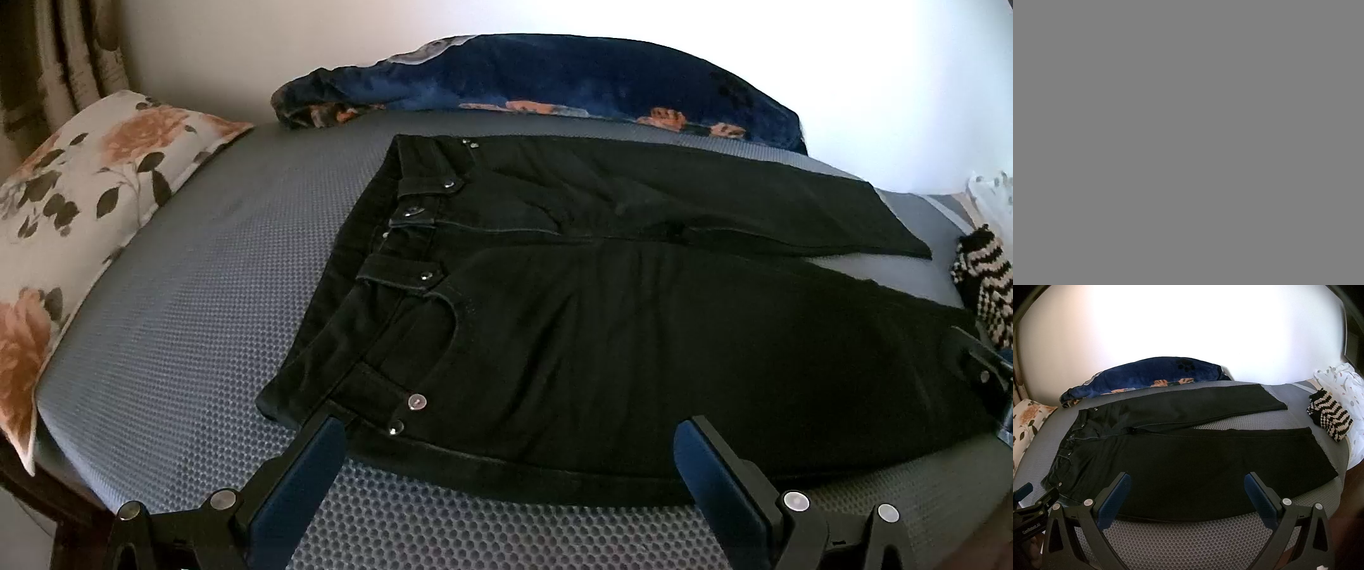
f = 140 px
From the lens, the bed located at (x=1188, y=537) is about 155mm away.
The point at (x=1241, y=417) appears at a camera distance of 357mm.
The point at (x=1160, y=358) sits 478mm from the camera.
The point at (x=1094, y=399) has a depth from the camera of 508mm.
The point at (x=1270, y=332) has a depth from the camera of 411mm.
